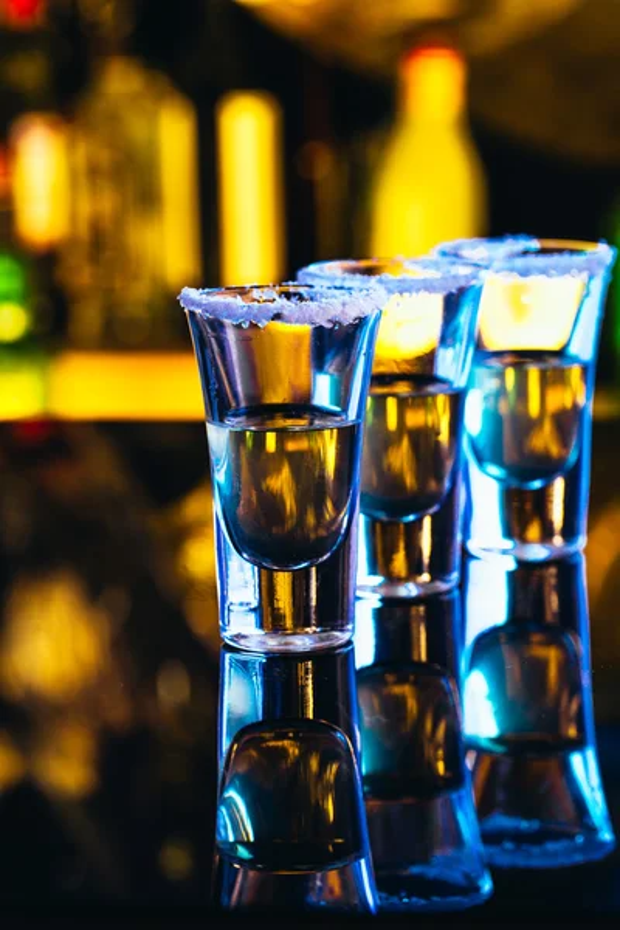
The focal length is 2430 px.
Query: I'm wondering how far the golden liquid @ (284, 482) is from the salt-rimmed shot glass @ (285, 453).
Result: 0.7 cm
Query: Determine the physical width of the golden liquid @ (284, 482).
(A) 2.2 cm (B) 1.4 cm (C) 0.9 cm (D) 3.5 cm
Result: (D) 3.5 cm
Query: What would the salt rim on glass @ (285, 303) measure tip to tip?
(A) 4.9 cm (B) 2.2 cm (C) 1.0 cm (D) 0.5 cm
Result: (A) 4.9 cm
